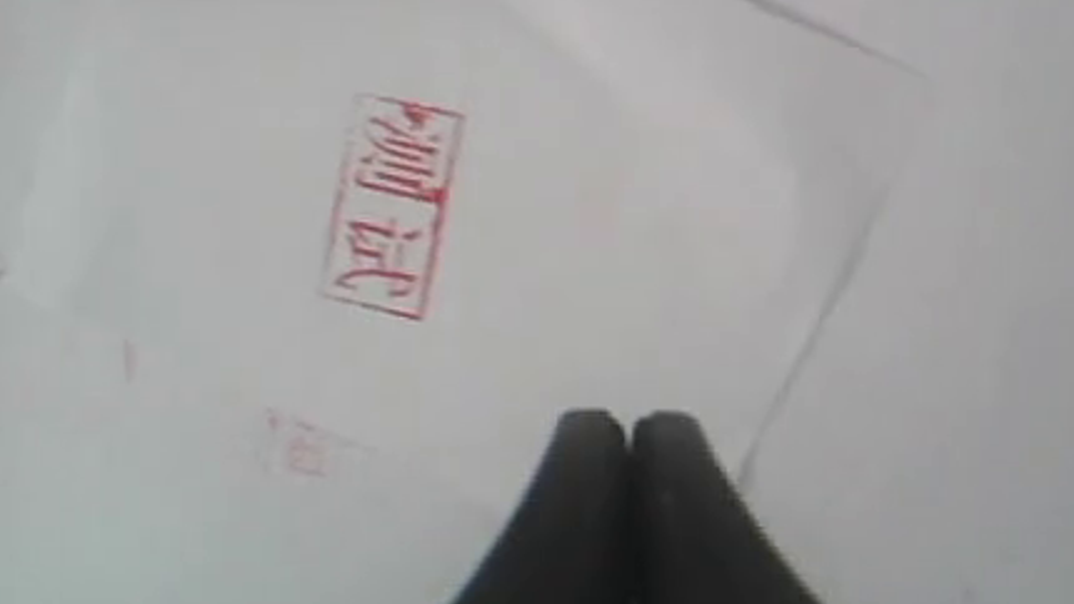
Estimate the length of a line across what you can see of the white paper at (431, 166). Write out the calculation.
True size ~ 13.8 cm
Edge pixels: (105, 22), (811, 335)
Apparent size = sqrt((811 - 105)**2 + (335 - 22)**2) = 772 px
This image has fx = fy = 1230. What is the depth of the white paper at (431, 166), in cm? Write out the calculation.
Distance from the camera = focal length * true size / apparent size = 1230 * 13.8 / 772 = 22.0 cm
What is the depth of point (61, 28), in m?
0.225
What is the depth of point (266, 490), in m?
0.236
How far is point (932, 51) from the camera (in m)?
0.207
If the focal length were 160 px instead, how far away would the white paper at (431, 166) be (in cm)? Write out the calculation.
Distance from the camera = focal length * true size / apparent size = 160 * 13.8 / 772 = 2.9 cm
